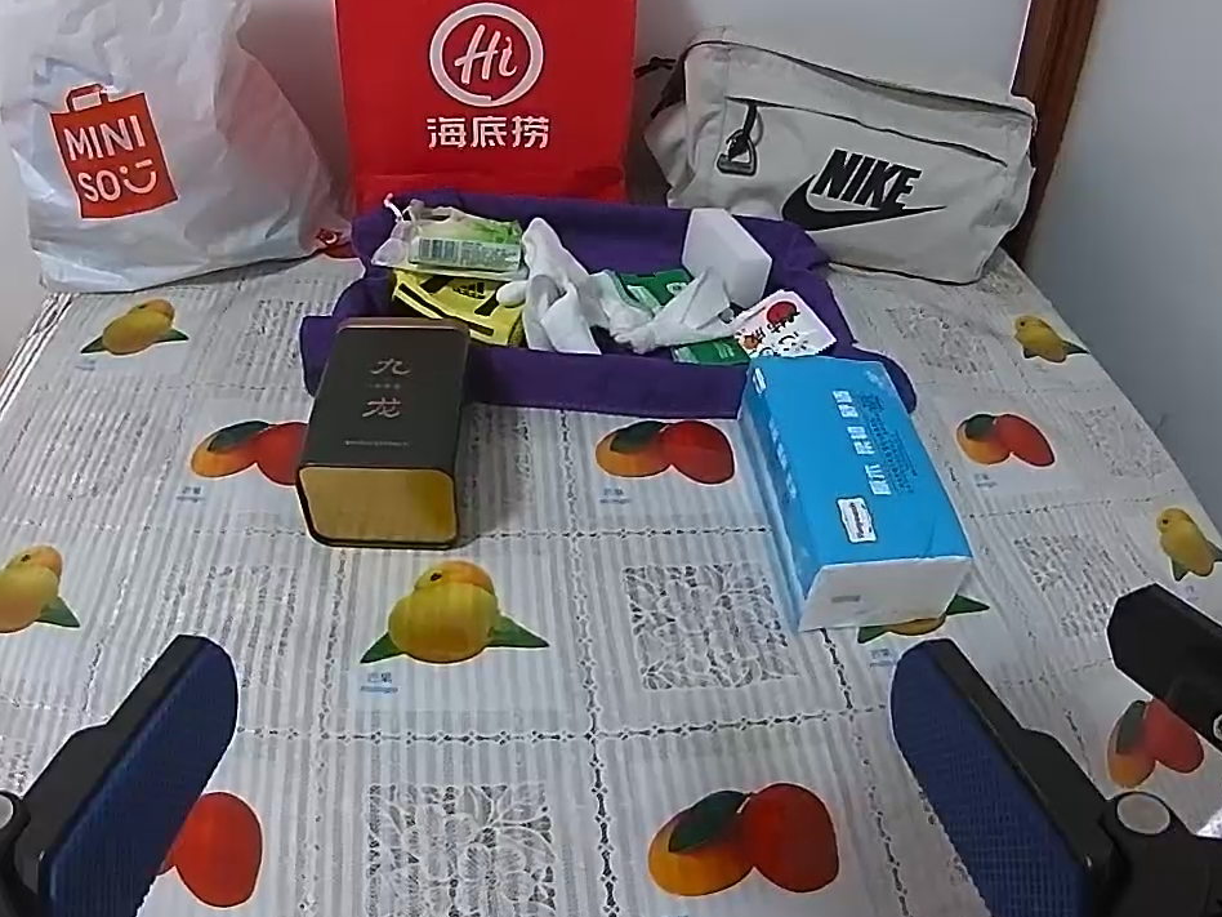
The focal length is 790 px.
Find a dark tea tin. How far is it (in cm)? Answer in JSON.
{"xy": [388, 432], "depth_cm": 38.5}
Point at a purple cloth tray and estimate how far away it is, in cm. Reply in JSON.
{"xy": [615, 383], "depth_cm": 48.3}
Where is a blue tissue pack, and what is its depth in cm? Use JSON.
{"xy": [850, 488], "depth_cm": 37.8}
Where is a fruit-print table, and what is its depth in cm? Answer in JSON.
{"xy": [500, 866], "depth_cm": 28.7}
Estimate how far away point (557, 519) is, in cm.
43.2
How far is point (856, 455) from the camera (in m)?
0.39
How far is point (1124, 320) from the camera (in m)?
0.68
